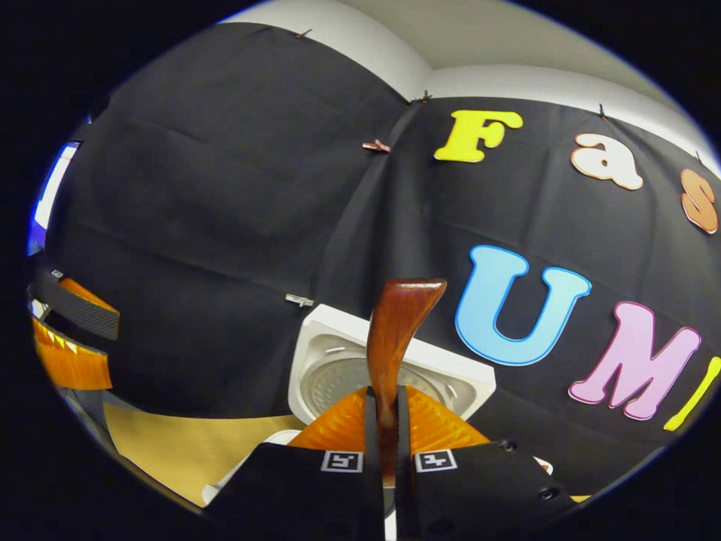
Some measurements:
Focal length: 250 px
- Which one is farther, camera-wise: the point at (234, 411) or the handle located at (396, 339)?
- The point at (234, 411) is deeper.
- Is the camera more than 0.3 m away from the point at (505, 421)?
- Yes
- Of the two, the point at (476, 163) and the point at (228, 131), which one is farther back?
- The point at (228, 131), by depth.
- does the point at (549, 371) sit closer to the lens than the point at (376, 114) does
- Yes
- Compute the depth of the point at (531, 188) in camera coordinates. I need it in m.
- It's roughly 0.521 m from the lens.
- Find the real distance, not the image one, between the point at (376, 114) and the handle located at (396, 339). I need it in m.
- Somewhere around 1.063 m.
- How far off is the point at (476, 163) from the point at (549, 371)? I need it in m.
- About 0.687 m.
